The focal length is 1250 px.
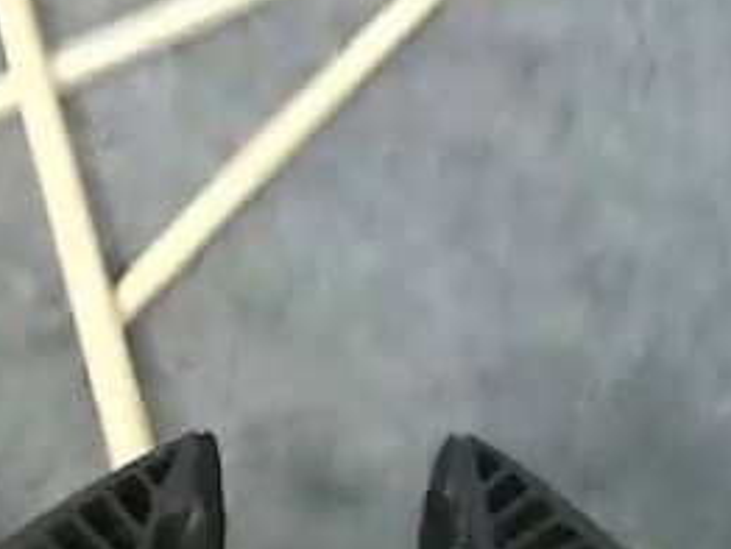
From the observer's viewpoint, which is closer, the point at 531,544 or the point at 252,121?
the point at 531,544

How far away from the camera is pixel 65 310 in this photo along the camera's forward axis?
0.621ft

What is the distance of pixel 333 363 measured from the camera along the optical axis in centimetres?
19.1

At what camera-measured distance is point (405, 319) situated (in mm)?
196

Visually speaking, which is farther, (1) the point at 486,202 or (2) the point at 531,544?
(1) the point at 486,202

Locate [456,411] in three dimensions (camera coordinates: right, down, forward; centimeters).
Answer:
(1.4, 2.1, 19.0)

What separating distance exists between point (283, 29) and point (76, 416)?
7.8cm

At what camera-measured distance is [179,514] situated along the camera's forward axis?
0.393ft

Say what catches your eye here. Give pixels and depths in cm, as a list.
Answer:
- chopstick (48, 112): 20.0 cm

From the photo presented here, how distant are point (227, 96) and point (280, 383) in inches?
2.06

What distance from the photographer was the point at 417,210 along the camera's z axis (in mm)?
205

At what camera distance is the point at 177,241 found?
19.5cm

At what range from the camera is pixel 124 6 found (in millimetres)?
215

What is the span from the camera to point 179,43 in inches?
8.40

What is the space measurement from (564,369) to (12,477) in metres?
0.08

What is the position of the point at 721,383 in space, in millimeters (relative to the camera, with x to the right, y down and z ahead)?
(55, 17, 199)

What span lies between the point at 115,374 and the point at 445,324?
52 mm
